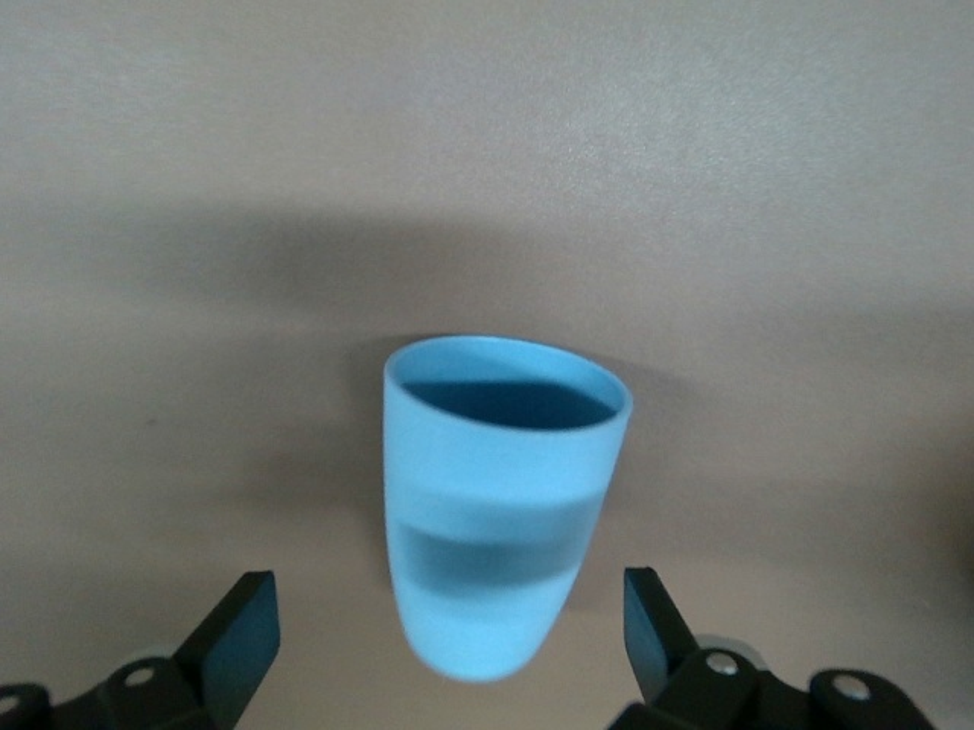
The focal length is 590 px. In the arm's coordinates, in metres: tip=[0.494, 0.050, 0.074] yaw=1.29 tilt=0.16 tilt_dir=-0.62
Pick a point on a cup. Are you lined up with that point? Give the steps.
Cup: at (484, 548)
Going straight down, the gripper lands at: (458, 546)
Gap right in the picture ≈ 0.008 m
Gap up in the picture ≈ 0.000 m
Picture right, in the arm's axes = (cos(yaw), sin(yaw)) = (cos(1.29), sin(1.29)) = (0.277, 0.961)
Picture up, in the arm's axes = (-sin(yaw), cos(yaw)) = (-0.961, 0.277)
Move = gap right × picture right + gap up × picture up = 0.008 × (0.277, 0.961) + 0.000 × (-0.961, 0.277) = (0.002, 0.008) m
Target = tip + move = (0.494, 0.050) + (0.002, 0.008) = (0.496, 0.058) m
Length of the move = √(0.002² + 0.008²) = 0.008 m
Lined up (within 0.02 m)? 0.008 < 0.02, so yes
